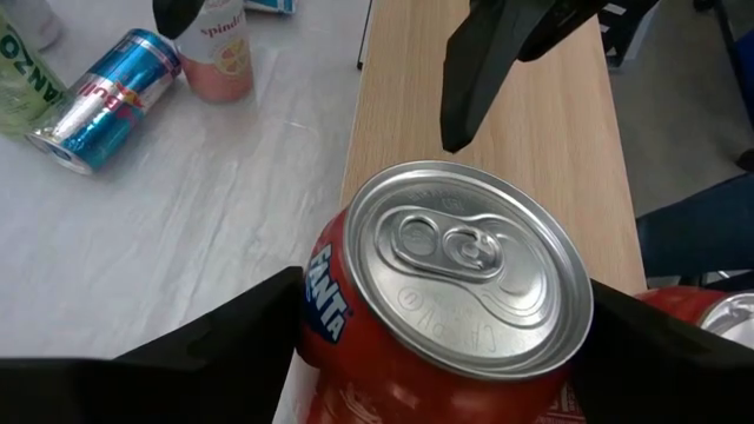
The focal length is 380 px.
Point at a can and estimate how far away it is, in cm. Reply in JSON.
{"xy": [449, 306], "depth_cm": 7.5}
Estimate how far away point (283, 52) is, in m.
0.43
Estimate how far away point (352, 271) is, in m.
0.07
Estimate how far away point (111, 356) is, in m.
0.29
